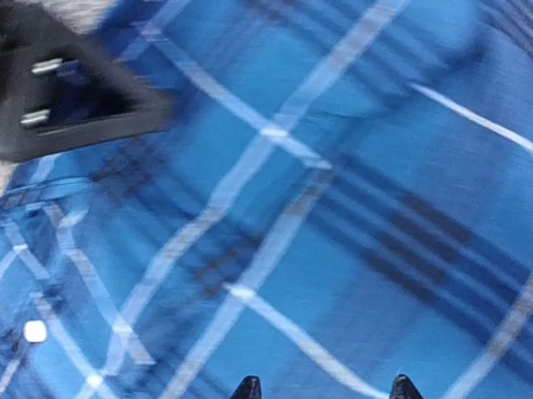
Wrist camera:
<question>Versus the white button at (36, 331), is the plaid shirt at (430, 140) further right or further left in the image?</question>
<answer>Right.</answer>
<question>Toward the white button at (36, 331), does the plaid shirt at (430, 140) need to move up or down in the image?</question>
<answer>Down.</answer>
